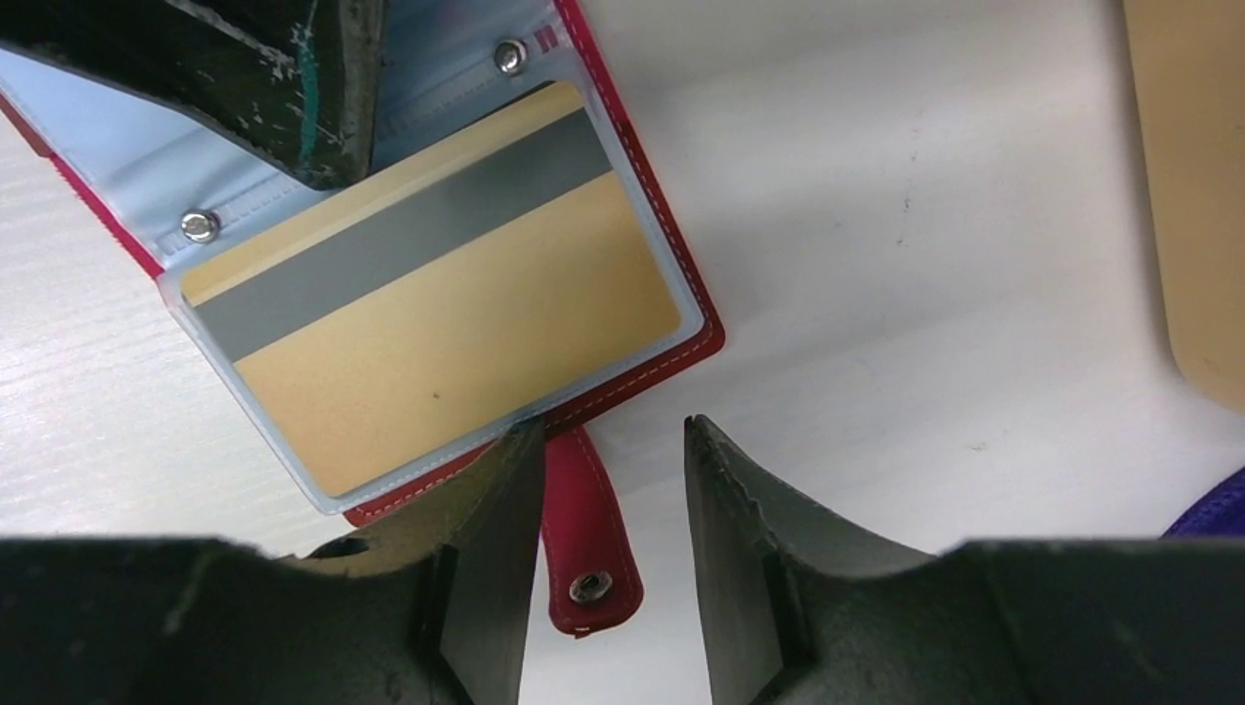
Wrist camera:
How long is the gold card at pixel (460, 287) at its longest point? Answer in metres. 0.086 m.
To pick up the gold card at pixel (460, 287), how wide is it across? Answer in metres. 0.055 m.
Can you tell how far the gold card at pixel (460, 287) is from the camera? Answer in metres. 0.127 m.
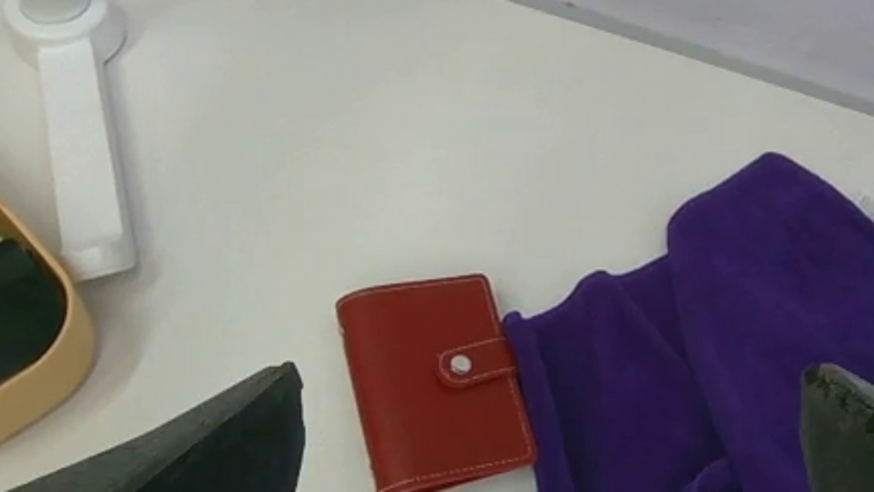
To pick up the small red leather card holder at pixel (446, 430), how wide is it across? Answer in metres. 0.076 m.
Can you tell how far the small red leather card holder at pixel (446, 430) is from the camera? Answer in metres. 0.400 m.
